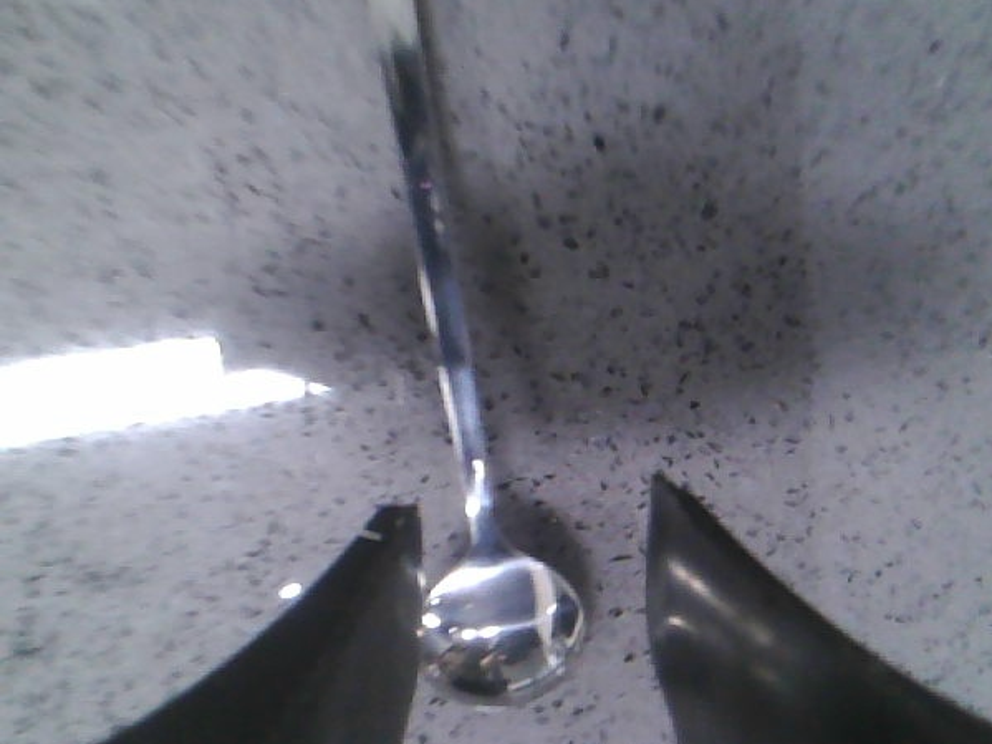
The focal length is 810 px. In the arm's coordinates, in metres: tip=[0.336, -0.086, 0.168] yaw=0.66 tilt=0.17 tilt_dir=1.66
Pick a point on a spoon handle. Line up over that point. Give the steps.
Spoon handle: pixel (399, 38)
Going straight down, the gripper lands at: (516, 431)
Gap right in the image ≈ -0.020 m
Gap up in the image ≈ 0.079 m
Image right, in the arm's axes = (cos(yaw), sin(yaw)) = (cos(0.66), sin(0.66)) = (0.790, 0.613)
Image up, in the arm's axes = (-sin(yaw), cos(yaw)) = (-0.613, 0.790)
Move = gap right * image right + gap up * image up = -0.020 * (0.790, 0.613) + 0.079 * (-0.613, 0.790) = (-0.064, 0.050) m
New position = tip + move = (0.336, -0.086) + (-0.064, 0.050) = (0.272, -0.036) m
Length of the move = sqrt((-0.064)^2 + 0.050^2) = 0.081 m
Lined up before moving (within 0.02 m)? 0.081 >= 0.02, so no
